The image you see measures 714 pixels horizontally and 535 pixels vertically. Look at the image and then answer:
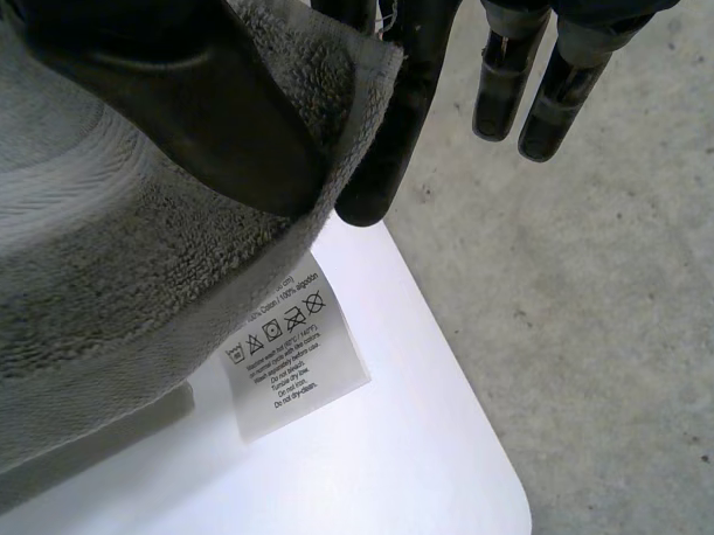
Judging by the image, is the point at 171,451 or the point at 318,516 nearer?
the point at 171,451

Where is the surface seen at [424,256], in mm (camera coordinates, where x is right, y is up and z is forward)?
(95, 16, 646)

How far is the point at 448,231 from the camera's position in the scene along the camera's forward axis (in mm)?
628

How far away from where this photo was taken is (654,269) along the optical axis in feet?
1.714

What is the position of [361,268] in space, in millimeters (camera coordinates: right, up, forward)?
(6, 0, 539)

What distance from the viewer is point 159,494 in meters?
0.229

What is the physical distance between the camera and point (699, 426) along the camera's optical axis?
0.518 m

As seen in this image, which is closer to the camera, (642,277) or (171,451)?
(171,451)

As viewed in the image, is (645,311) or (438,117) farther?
(438,117)

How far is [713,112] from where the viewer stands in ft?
1.589

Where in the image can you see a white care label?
(292, 358)

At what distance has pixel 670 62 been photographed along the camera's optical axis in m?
0.497

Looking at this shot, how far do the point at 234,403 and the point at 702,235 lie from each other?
0.516 m

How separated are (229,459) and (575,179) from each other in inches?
19.28

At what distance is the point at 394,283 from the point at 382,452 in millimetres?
241

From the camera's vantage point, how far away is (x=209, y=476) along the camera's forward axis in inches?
10.08

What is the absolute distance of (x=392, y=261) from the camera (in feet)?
2.041

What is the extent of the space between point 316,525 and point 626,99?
1.762 feet
